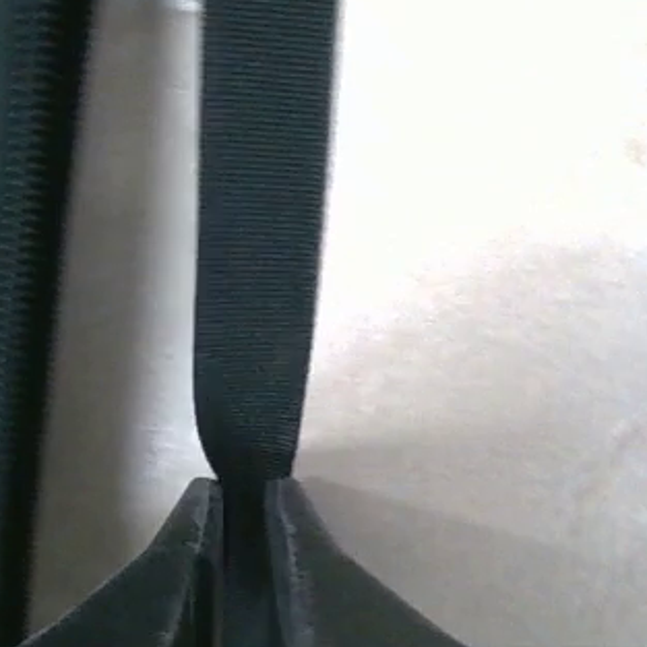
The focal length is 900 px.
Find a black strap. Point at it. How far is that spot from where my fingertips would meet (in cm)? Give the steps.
Where the fingertips would meet: at (246, 497), depth ~ 15.0 cm
Black strap: at (255, 433), depth ~ 14.9 cm
Forward = object depth - fingertip depth = 14.9 - 15.0 = -0.1 cm
Right of the fingertips ~ 0.1 cm
Down from the fingertips ~ -1.1 cm
Straight-line distance = sqrt(forward**2 + right**2 + down**2) = sqrt((-0.1)**2 + 0.1**2 + (-1.1)**2) = 1.1 cm
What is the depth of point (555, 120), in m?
0.126
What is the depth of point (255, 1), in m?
0.130
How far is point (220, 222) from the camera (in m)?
0.140
